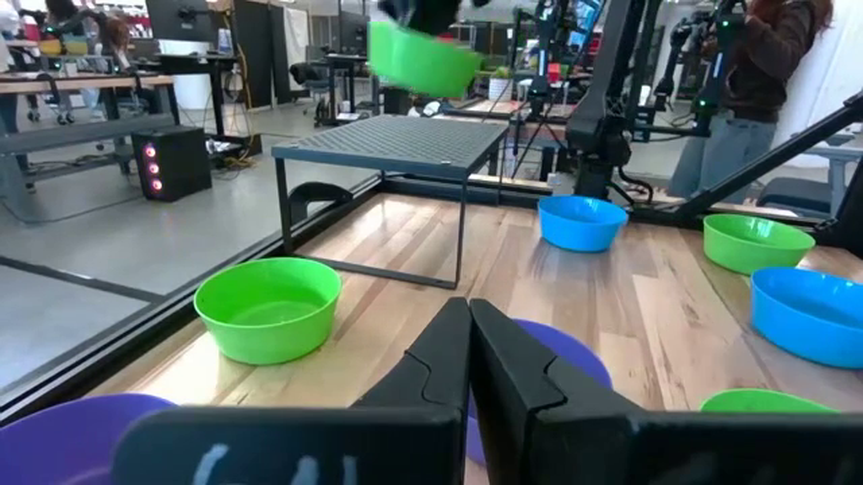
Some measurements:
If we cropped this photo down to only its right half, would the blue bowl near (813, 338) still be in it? yes
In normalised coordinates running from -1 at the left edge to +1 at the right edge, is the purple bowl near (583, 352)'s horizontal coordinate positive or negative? positive
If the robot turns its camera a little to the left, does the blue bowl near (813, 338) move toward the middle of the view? no
